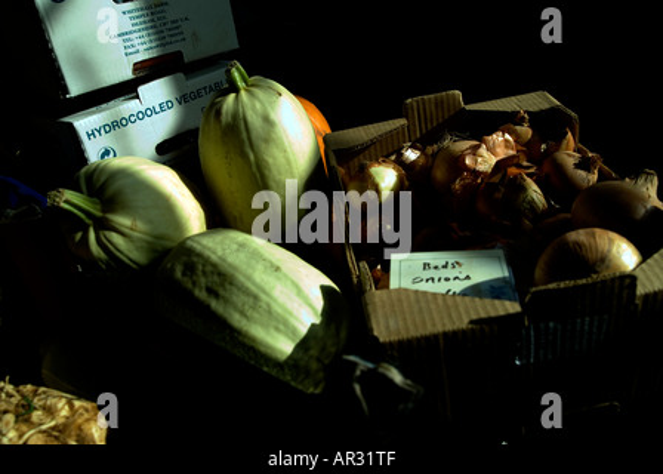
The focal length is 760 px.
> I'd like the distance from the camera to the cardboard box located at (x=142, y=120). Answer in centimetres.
94.0 cm
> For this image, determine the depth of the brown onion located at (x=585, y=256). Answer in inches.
26.6 in
